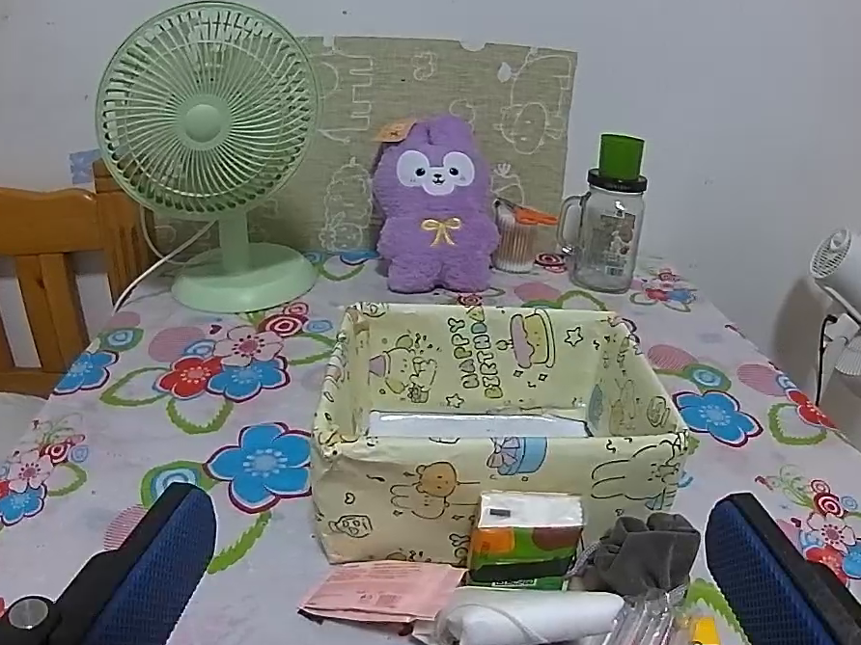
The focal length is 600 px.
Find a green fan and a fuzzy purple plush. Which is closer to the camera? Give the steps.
Green fan: at (208, 95), depth ≈ 46.6 cm
Fuzzy purple plush: at (432, 177), depth ≈ 66.6 cm
Depths: 46.6 < 66.6
Closer to the camera: green fan
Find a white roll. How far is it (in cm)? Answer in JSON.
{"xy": [481, 617], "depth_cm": 21.5}
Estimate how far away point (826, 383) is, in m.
0.82
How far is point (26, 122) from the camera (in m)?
0.62
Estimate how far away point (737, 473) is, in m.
0.40
